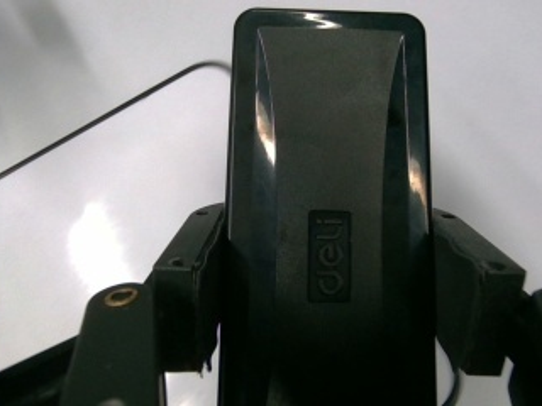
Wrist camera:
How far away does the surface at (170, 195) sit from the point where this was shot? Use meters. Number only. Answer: 0.181
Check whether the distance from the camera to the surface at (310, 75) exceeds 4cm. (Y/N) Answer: Y
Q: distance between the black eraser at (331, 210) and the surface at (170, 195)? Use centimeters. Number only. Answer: 12.3
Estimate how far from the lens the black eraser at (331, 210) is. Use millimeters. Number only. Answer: 75
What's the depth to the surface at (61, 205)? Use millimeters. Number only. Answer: 186
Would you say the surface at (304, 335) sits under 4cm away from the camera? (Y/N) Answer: N
